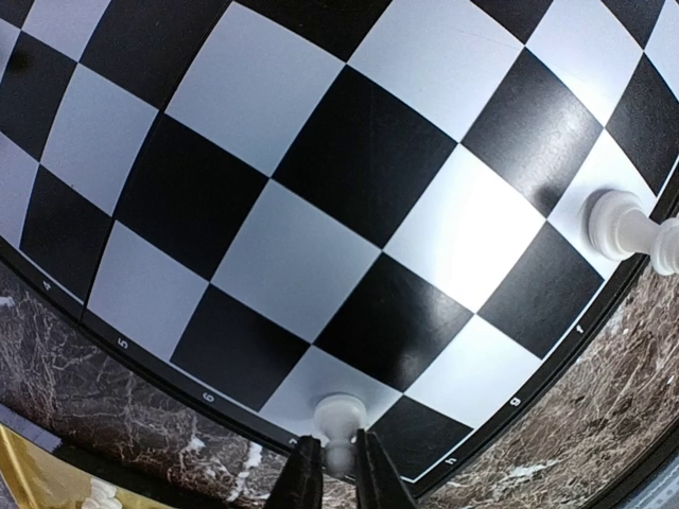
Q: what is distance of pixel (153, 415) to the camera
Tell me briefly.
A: Approximately 12.8 centimeters.
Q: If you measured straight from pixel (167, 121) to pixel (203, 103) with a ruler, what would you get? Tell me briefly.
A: Around 1.0 centimeters.
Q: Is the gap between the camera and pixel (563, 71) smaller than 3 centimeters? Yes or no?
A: No.
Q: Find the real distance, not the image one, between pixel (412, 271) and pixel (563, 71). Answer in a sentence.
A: It comes to 6.6 centimeters.
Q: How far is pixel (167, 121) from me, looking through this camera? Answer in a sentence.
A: Pixel (167, 121) sits about 7.8 centimeters away.
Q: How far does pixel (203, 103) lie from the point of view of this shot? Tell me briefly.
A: Around 7.7 centimeters.
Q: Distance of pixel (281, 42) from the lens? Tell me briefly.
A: Maybe 7.2 centimeters.
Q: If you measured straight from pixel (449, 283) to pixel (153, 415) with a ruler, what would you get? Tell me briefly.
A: About 12.4 centimeters.
